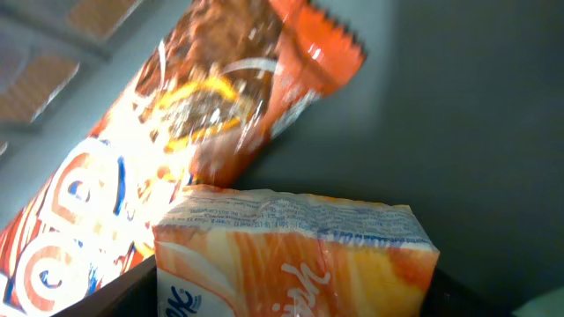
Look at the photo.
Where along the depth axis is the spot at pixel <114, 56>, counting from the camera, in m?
0.09 metres

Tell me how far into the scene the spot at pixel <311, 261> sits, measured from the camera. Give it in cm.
7 centimetres

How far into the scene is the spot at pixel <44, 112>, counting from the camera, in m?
0.09 metres

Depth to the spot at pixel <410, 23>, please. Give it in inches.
3 inches

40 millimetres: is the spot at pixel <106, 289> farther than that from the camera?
yep

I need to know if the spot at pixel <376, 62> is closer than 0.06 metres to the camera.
nope

